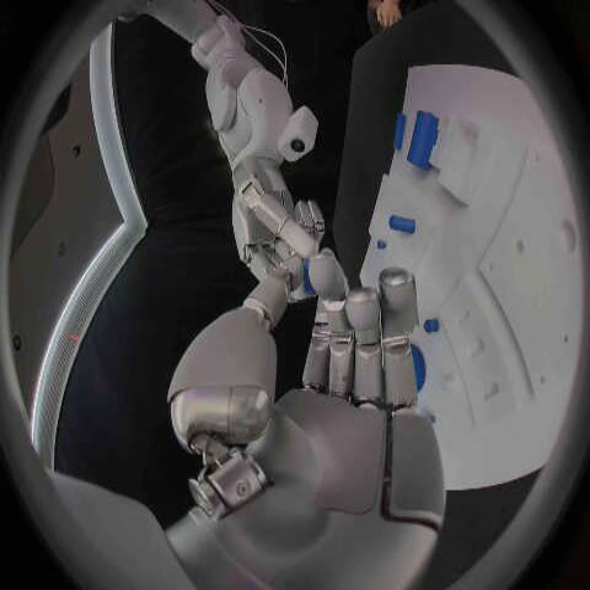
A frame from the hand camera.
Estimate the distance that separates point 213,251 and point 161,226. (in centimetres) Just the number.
81
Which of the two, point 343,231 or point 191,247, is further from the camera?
point 191,247
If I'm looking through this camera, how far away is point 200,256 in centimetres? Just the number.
103
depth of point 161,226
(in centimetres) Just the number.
123
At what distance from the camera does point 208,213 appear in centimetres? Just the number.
116
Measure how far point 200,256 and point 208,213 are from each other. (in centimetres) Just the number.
34
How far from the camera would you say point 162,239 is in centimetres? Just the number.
114
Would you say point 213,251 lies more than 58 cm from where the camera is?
Yes.
